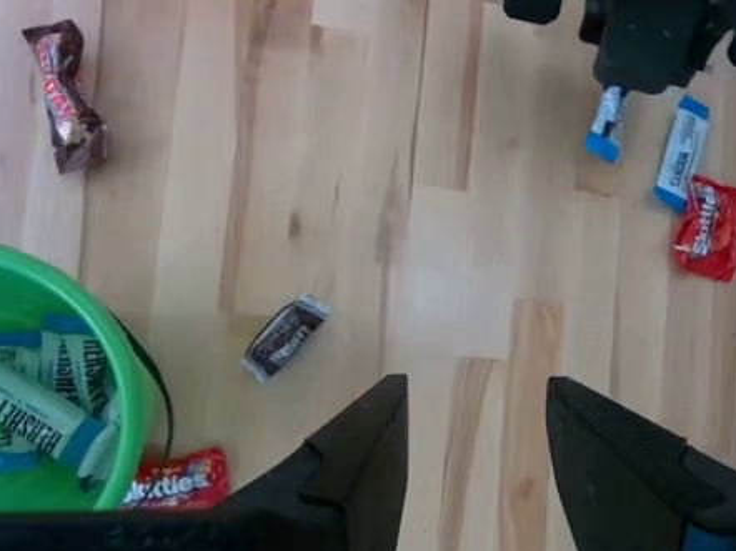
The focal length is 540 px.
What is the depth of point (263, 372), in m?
0.379
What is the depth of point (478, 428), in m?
0.414
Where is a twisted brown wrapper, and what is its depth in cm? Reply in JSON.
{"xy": [65, 117], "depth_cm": 34.7}
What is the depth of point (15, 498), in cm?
32.1
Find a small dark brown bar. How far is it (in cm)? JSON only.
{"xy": [285, 338], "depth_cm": 37.5}
